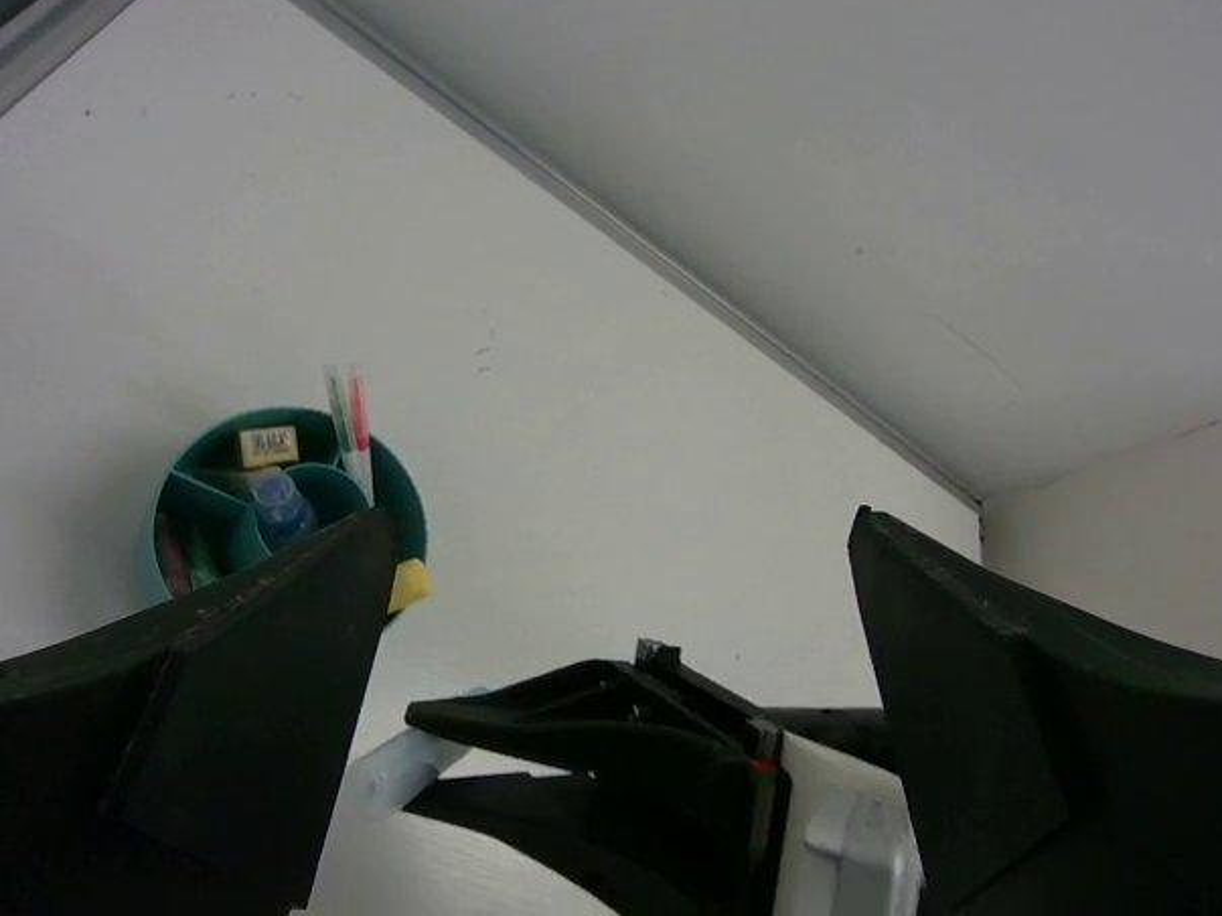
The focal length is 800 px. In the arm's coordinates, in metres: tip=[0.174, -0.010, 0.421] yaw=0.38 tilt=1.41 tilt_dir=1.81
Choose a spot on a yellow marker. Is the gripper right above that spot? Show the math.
Yellow marker: at (412, 582)
Spot straight below the gripper: (165, 743)
Gap right in the picture ≈ 0.087 m
Gap up in the picture ≈ 0.084 m
Picture right, in the arm's axes = (cos(yaw), sin(yaw)) = (cos(0.38), sin(0.38)) = (0.929, 0.371)
Picture up, in the arm's axes = (-sin(yaw), cos(yaw)) = (-0.371, 0.929)
Move = gap right × picture right + gap up × picture up = 0.087 × (0.929, 0.371) + 0.084 × (-0.371, 0.929) = (0.050, 0.110) m
Target = tip + move = (0.174, -0.010) + (0.050, 0.110) = (0.224, 0.100) m
Length of the move = √(0.050² + 0.110²) = 0.121 m
Lined up (within 0.02 m)? 0.121 ≥ 0.02, so no
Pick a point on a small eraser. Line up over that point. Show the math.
Small eraser: at (272, 444)
Spot straight below the gripper: (165, 743)
Gap right in the picture ≈ 0.004 m
Gap up in the picture ≈ 0.159 m
Picture right, in the arm's axes = (cos(yaw), sin(yaw)) = (cos(0.38), sin(0.38)) = (0.929, 0.371)
Picture up, in the arm's axes = (-sin(yaw), cos(yaw)) = (-0.371, 0.929)
Move = gap right × picture right + gap up × picture up = 0.004 × (0.929, 0.371) + 0.159 × (-0.371, 0.929) = (-0.055, 0.149) m
Target = tip + move = (0.174, -0.010) + (-0.055, 0.149) = (0.119, 0.139) m
Length of the move = √((-0.055)² + 0.149²) = 0.159 m
Lined up already (within 0.02 m)? 0.159 ≥ 0.02, so no
